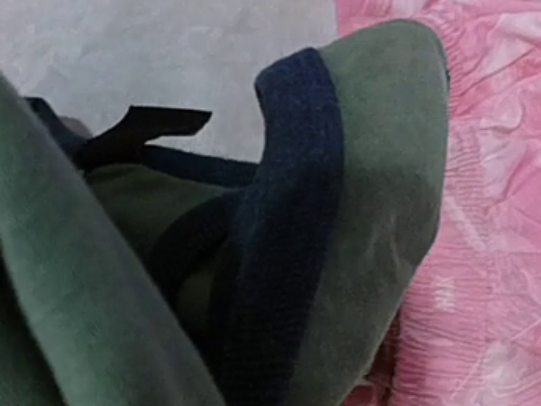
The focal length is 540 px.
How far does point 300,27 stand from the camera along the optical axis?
0.292m

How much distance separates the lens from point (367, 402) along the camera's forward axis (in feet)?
0.798

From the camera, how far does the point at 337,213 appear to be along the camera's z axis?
84 millimetres

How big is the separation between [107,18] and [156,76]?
0.050m

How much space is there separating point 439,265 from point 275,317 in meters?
0.164

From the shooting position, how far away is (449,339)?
0.729ft

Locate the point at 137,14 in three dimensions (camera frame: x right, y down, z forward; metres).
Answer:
(-0.077, -0.110, 0.292)

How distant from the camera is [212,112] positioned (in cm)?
28.3

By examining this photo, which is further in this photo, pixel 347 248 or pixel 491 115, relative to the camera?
pixel 491 115

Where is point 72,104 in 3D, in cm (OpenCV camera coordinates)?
(-11.2, -5.6, 28.6)

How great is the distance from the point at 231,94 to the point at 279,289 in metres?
0.220

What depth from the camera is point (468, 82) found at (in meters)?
0.226

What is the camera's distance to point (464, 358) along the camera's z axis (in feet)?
0.722

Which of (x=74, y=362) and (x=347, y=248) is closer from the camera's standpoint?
(x=74, y=362)

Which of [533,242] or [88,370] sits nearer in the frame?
[88,370]

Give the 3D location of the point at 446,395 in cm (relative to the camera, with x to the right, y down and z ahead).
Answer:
(7.9, 8.6, 22.0)

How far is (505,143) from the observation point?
22.9 centimetres

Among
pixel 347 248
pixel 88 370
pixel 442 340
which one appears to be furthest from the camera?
pixel 442 340

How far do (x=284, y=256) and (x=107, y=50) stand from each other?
24.8 centimetres

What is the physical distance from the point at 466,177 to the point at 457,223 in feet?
0.067

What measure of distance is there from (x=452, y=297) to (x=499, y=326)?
2.7cm

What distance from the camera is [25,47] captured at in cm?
29.0

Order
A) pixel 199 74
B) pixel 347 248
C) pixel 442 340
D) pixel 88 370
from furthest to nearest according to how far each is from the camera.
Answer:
pixel 199 74 > pixel 442 340 > pixel 347 248 > pixel 88 370
